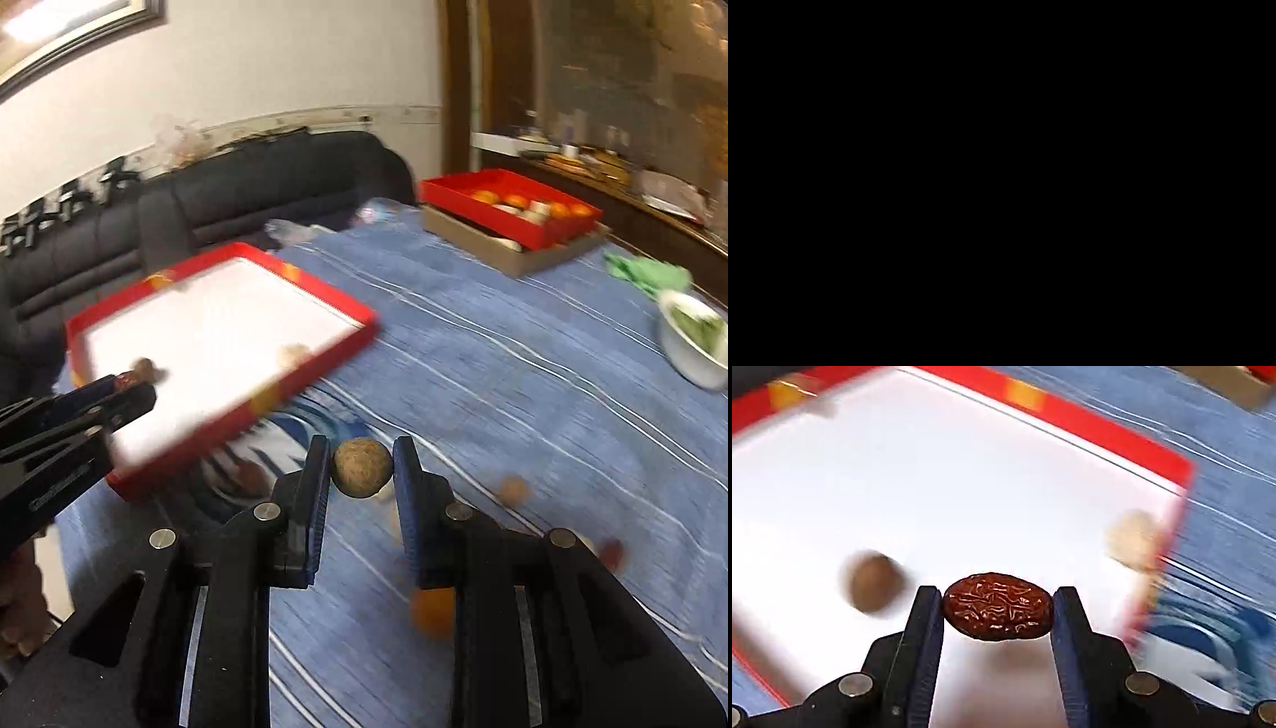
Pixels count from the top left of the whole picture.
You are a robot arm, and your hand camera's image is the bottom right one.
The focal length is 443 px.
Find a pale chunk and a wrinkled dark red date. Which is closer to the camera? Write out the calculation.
Pale chunk: at (1133, 540), depth ~ 22.5 cm
Wrinkled dark red date: at (998, 604), depth ~ 11.8 cm
Depths: 11.8 < 22.5
Answer: wrinkled dark red date
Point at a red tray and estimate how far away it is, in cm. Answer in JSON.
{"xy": [914, 474], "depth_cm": 26.6}
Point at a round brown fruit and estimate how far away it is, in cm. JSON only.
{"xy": [874, 583], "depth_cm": 17.7}
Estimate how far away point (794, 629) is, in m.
0.173
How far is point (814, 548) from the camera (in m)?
0.209
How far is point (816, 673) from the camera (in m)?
0.160
